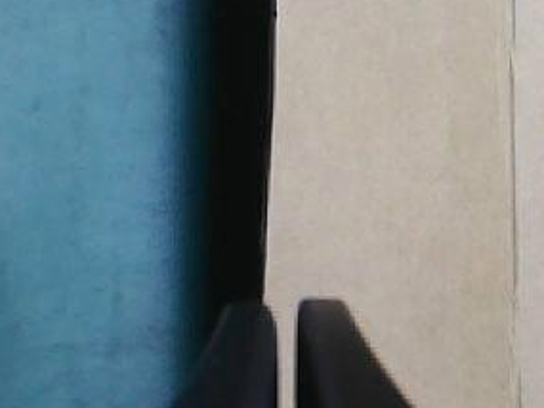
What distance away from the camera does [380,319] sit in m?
0.270

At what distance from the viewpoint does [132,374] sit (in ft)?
0.778

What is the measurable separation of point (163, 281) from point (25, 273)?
0.114 ft

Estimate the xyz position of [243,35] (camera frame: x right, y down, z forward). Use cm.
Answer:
(-0.8, -4.5, 25.0)

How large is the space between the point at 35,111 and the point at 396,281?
0.113 metres

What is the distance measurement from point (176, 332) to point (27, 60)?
0.078 metres

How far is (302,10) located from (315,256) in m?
0.067

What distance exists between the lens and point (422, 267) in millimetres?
278

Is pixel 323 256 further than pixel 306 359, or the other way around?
pixel 323 256

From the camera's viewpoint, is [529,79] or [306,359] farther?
[529,79]

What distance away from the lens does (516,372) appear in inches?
11.72

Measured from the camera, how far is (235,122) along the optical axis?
250 mm

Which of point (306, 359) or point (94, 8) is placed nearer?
point (306, 359)

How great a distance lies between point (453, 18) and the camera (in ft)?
0.926

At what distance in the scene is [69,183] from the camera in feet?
0.745

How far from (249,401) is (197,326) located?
0.509 feet

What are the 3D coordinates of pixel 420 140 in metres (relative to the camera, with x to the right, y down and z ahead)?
(0.044, -0.019, 0.277)

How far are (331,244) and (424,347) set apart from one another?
45mm

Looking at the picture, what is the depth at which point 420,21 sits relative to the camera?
0.905 feet

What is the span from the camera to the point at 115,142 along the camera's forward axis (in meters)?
0.232

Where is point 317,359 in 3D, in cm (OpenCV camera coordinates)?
(0.5, 1.6, 10.0)
